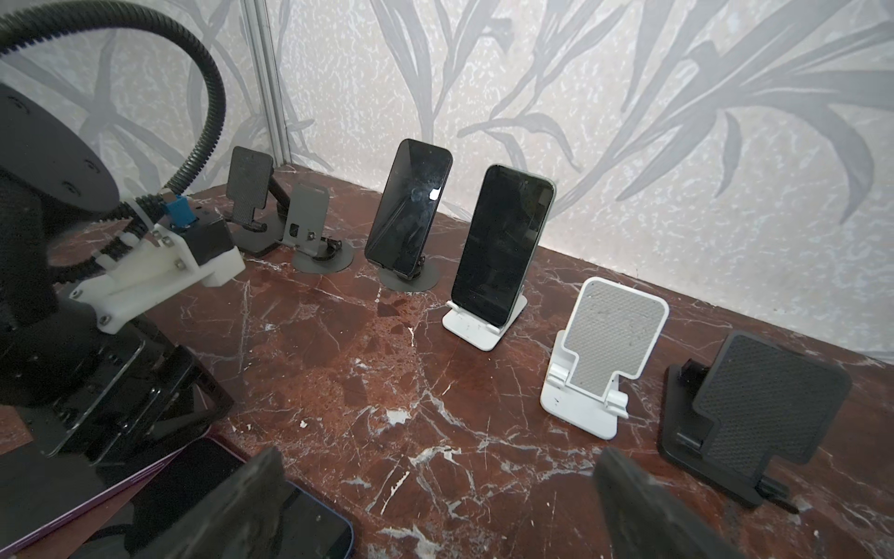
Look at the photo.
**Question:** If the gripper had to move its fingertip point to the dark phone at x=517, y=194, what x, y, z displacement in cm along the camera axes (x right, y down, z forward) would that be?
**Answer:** (7.5, -12.8, 20.4)

